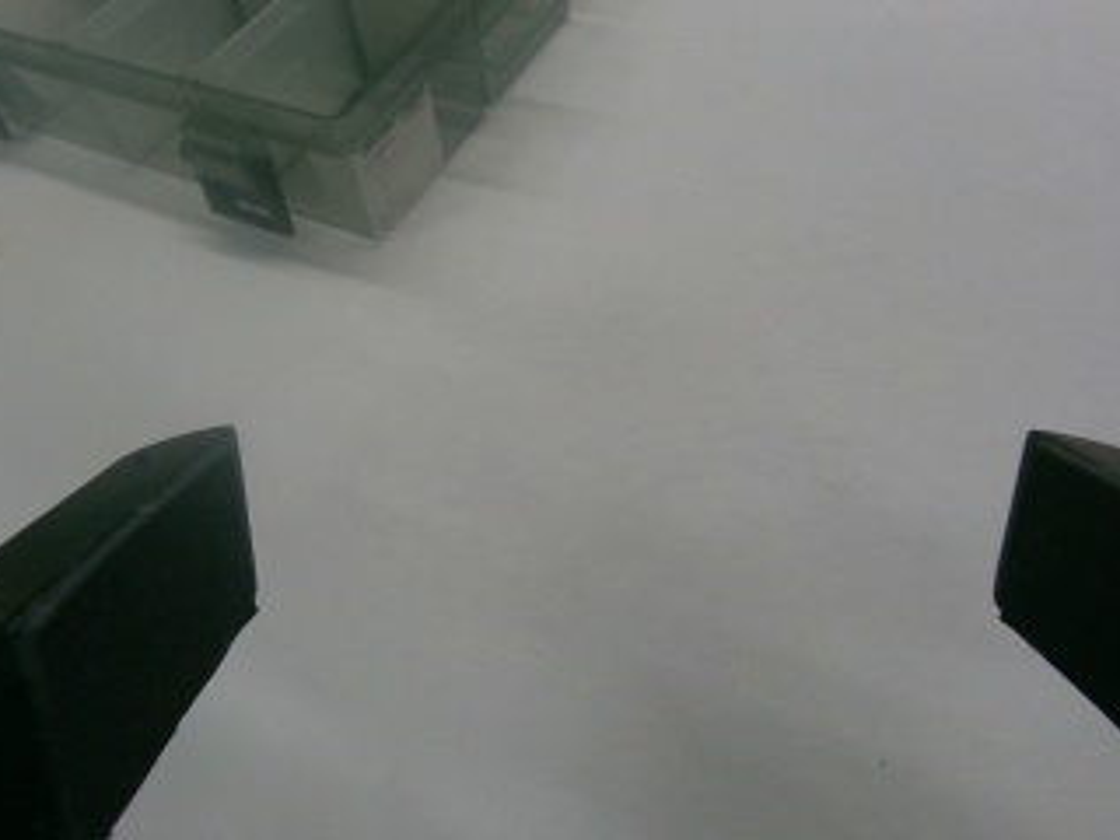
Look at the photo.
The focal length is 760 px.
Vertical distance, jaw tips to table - 2 in.
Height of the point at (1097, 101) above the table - 0 in.
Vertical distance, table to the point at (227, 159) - 1 in.
